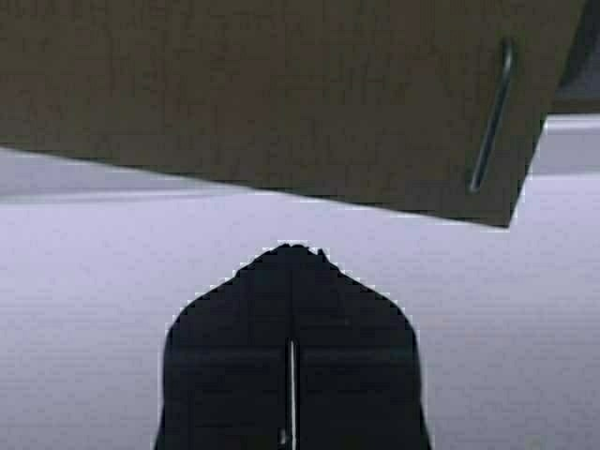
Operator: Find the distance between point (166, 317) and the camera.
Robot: 75.0 cm from the camera.
